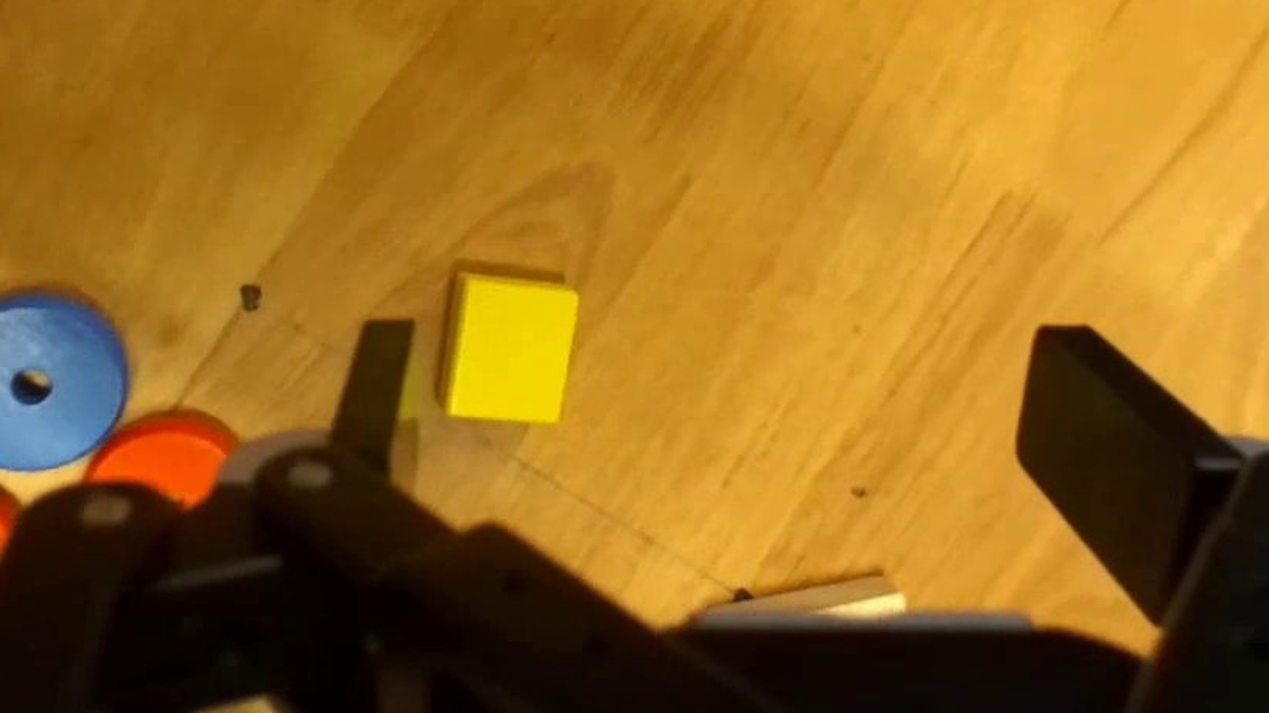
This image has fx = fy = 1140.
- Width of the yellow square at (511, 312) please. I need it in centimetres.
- 2.9 centimetres.
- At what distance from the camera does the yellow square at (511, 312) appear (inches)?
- 10.5 inches.
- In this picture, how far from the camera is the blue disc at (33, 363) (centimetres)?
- 24.1 centimetres.
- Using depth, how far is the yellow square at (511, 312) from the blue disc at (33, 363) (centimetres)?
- 10.5 centimetres.
